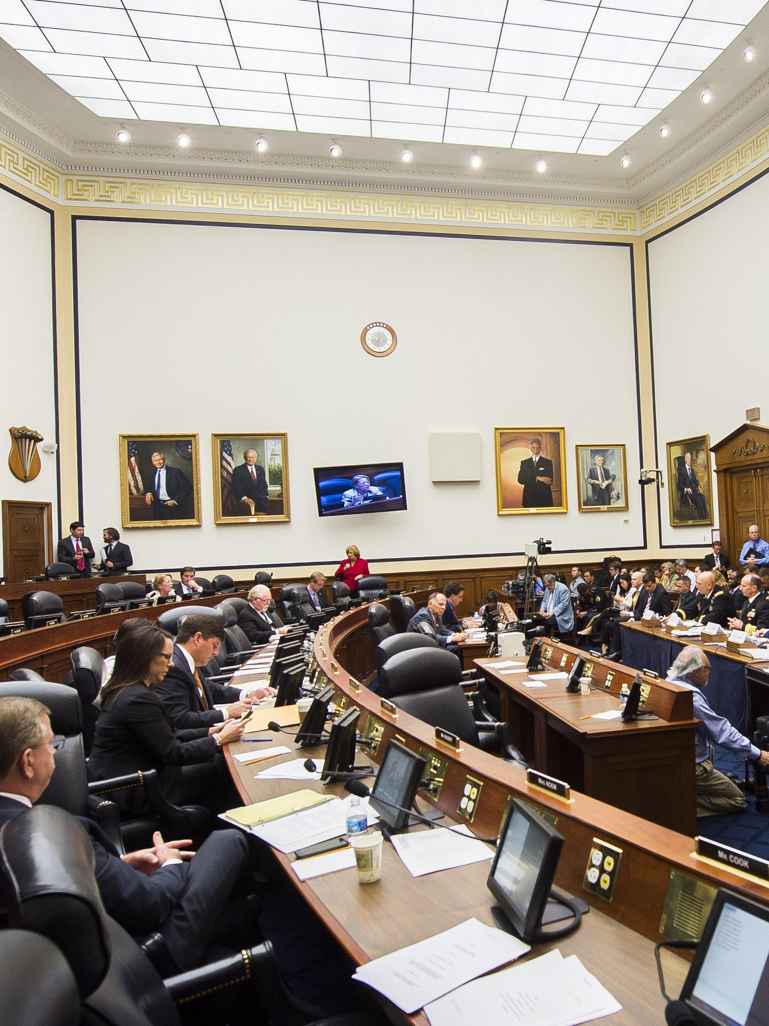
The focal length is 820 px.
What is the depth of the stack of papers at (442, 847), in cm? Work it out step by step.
Edges: (401, 859), (487, 845)
Real size ≈ 25.8 cm
Size in the image = √((487 - 401)² + (859 - 845)²) = 87 px
Distance = focal length · real size / size in the image = 820 · 25.8 / 87 = 243.2 cm
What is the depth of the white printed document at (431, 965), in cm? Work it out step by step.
Edges: (354, 976), (530, 947)
Real size ≈ 38.2 cm
Size in the image = √((530 - 354)² + (976 - 947)²) = 178 px
Distance = focal length · real size / size in the image = 820 · 38.2 / 178 = 176.0 cm
